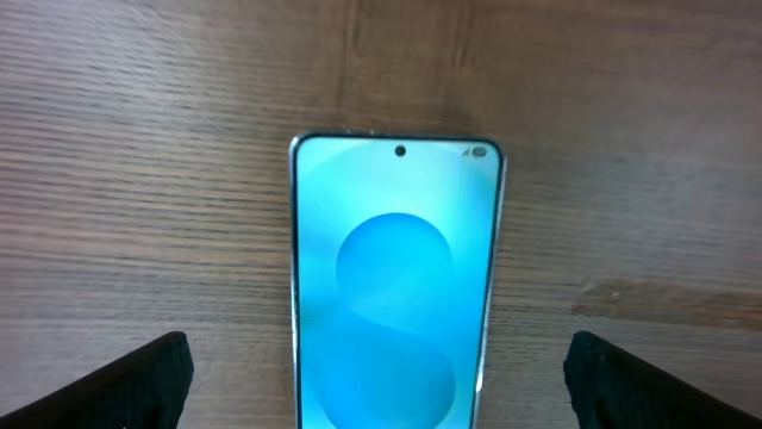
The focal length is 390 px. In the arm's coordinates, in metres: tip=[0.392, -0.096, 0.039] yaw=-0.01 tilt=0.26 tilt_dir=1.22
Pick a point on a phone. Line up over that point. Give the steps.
Phone: pixel (398, 196)
Going straight down, the gripper lands at: (369, 289)
Error right in the image ≈ 0.010 m
Error up in the image ≈ 0.032 m
Image right, in the arm's axes = (cos(yaw), sin(yaw)) = (cos(-0.01), sin(-0.01)) = (1.000, -0.010)
Image up, in the arm's axes = (-sin(yaw), cos(yaw)) = (0.010, 1.000)
Move = error right × image right + error up × image up = 0.010 × (1.000, -0.010) + 0.032 × (0.010, 1.000) = (0.010, 0.032) m
New position = tip + move = (0.392, -0.096) + (0.010, 0.032) = (0.402, -0.064) m
Length of the move = √(0.010² + 0.032²) = 0.034 m
Lined up before moving (within 0.02 m)? 0.034 ≥ 0.02, so no
